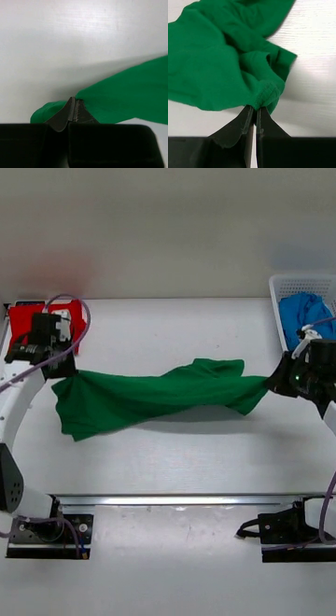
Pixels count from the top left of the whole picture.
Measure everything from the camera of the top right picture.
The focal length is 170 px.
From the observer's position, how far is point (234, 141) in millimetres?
73

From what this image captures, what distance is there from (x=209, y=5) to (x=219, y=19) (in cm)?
3.2

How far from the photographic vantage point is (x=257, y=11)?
290 millimetres

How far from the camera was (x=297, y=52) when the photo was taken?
11.27 inches

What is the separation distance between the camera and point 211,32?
0.993ft

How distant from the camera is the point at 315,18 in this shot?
0.271 m

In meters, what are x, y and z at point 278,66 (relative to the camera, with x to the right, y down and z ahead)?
(0.045, -0.029, 0.288)

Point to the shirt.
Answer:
[202, 65]

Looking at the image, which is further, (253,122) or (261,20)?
(261,20)

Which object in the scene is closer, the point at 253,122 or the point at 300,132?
the point at 253,122

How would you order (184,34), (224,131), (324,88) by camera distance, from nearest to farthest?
(224,131) < (324,88) < (184,34)

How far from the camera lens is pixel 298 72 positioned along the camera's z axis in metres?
0.287

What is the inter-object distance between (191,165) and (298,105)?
273mm

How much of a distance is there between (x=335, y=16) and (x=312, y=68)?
85mm

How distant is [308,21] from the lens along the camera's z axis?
27.6cm

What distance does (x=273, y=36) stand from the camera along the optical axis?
0.997 ft

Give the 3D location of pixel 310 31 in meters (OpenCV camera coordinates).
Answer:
(0.096, -0.085, 0.275)

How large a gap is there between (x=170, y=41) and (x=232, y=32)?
134 mm
